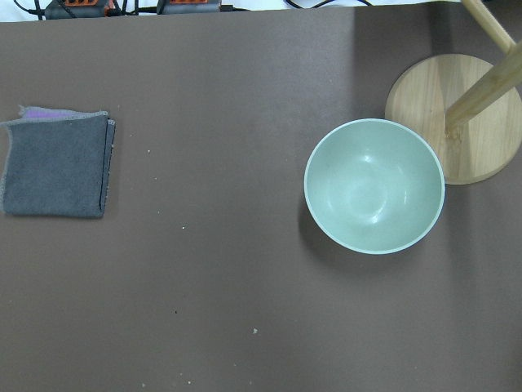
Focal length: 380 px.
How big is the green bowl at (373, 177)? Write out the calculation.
Real span: about 13.4 cm
Edges: (304, 186), (444, 186)
Span in pixels = 444 - 304 = 140 px
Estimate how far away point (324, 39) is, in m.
0.458
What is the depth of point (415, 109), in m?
0.424
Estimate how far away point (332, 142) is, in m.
0.386
